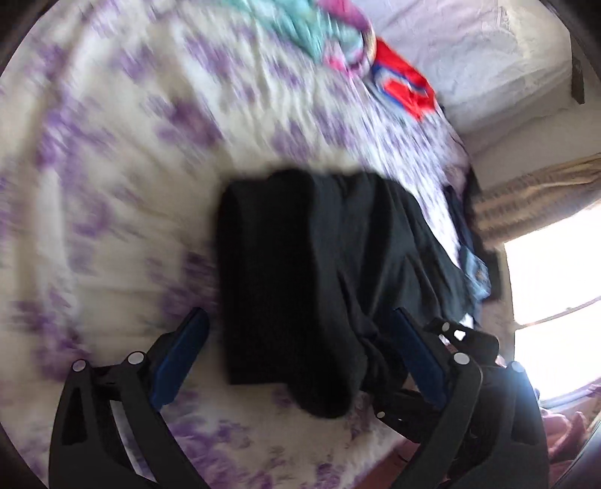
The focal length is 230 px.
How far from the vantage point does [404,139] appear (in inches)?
19.44

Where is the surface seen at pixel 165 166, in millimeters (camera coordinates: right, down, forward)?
(-67, -41, 97)

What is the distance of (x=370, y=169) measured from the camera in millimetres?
248

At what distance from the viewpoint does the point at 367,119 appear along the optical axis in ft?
1.022

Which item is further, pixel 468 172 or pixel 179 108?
pixel 468 172

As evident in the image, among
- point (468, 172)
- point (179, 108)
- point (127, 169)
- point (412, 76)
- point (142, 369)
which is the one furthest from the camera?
point (468, 172)

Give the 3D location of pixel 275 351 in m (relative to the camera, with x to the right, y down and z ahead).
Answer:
(-0.010, 0.046, 0.096)

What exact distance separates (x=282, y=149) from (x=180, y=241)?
105 millimetres

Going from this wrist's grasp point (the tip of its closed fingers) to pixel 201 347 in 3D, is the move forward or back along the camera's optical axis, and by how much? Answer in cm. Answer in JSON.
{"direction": "back", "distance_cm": 4.0}

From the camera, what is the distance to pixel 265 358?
97mm

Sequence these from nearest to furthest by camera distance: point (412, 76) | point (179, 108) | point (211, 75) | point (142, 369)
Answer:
point (142, 369)
point (179, 108)
point (211, 75)
point (412, 76)

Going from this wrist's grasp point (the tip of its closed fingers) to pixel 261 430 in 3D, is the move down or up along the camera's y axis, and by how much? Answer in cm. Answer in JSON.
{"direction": "down", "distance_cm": 6.1}

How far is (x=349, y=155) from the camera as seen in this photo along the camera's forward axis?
22.6cm

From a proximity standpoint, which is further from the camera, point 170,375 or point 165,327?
point 165,327

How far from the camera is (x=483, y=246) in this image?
908mm

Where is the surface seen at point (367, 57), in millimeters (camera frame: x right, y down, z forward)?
(107, -295, 256)

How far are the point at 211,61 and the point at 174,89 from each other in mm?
56

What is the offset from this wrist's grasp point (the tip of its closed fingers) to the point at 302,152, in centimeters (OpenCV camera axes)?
(0.4, -11.3, 4.8)

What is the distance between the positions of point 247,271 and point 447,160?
104.0cm

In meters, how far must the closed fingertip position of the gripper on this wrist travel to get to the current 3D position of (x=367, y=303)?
0.054

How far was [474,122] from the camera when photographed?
717mm

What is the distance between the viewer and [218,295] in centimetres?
10.5

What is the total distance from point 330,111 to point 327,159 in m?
0.079

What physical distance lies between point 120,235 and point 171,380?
0.062m

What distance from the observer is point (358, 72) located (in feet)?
0.942

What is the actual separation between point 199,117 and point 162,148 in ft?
0.114

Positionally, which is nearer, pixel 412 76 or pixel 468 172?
pixel 412 76
